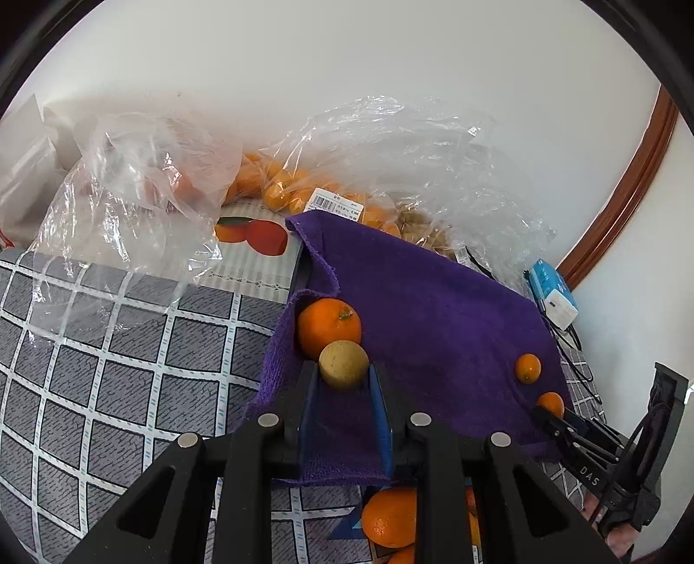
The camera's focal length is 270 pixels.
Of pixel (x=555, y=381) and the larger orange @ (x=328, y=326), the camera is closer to the larger orange @ (x=328, y=326).
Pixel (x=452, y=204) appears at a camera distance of 0.326 m.
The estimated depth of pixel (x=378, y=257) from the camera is 0.250 m.
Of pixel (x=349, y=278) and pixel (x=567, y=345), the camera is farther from pixel (x=567, y=345).
